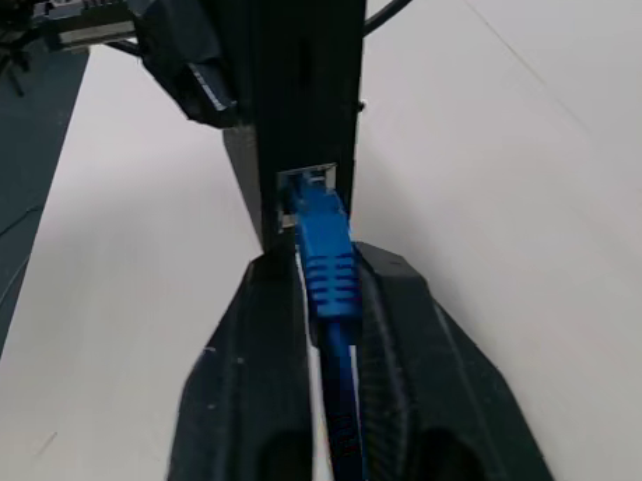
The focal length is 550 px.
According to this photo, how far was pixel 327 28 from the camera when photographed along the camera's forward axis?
0.302ft

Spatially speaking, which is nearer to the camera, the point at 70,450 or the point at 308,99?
the point at 308,99

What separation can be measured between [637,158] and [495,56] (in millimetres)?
141

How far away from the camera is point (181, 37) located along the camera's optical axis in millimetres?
104

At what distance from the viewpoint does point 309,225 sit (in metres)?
0.096

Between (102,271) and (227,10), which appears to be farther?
(102,271)

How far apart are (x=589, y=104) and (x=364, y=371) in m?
0.364

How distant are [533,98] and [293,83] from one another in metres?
0.341

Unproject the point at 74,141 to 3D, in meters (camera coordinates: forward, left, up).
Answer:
(0.438, 0.204, 0.082)

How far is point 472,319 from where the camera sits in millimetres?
284

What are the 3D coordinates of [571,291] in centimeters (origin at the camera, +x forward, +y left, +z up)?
(28.9, -12.3, -2.5)

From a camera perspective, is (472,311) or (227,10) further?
(472,311)

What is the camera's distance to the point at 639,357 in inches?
10.33

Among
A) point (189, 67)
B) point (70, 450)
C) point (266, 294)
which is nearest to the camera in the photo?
point (266, 294)

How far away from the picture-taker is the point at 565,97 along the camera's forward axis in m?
0.389

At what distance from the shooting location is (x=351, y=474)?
0.259 ft

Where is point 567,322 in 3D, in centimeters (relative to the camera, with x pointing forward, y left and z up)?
(27.8, -11.6, -3.9)

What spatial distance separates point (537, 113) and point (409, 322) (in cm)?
35.0

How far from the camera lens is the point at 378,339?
0.071 m

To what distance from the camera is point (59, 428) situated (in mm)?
271

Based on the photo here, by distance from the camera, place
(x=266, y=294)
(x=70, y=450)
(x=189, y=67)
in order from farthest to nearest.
(x=70, y=450)
(x=189, y=67)
(x=266, y=294)

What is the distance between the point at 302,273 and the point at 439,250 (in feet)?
0.769
